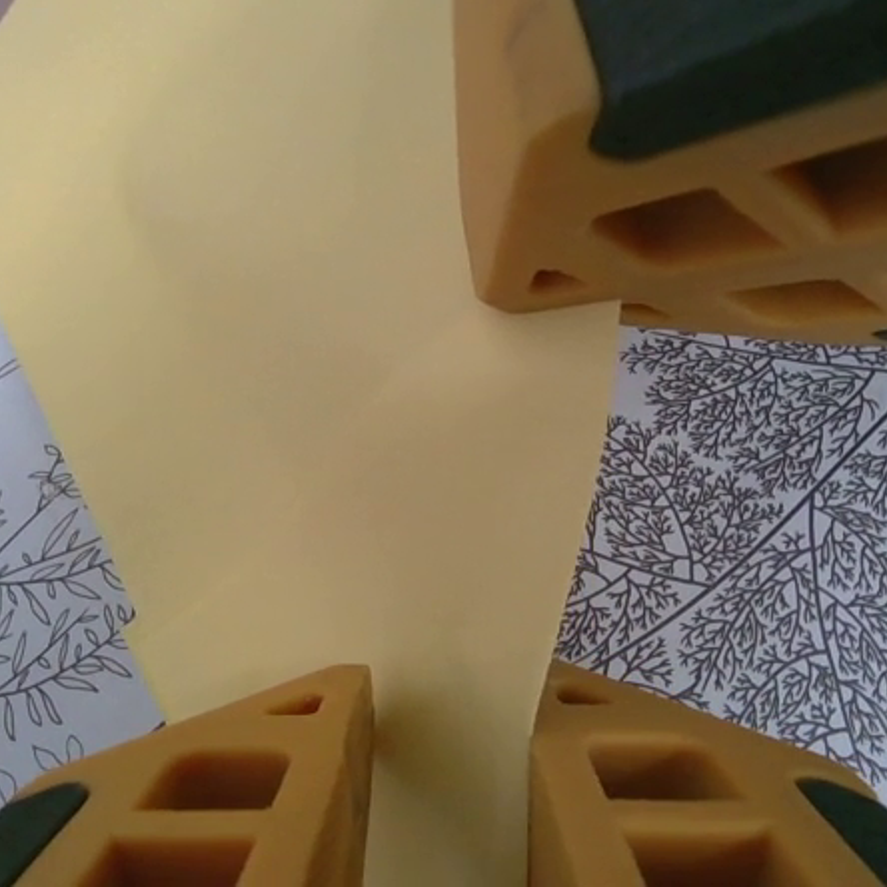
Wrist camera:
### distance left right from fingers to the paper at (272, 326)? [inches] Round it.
left: 1

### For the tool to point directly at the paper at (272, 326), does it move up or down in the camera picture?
up

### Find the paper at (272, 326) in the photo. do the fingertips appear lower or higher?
lower

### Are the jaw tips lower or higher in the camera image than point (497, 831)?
higher

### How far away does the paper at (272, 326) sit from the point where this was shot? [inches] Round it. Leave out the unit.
5

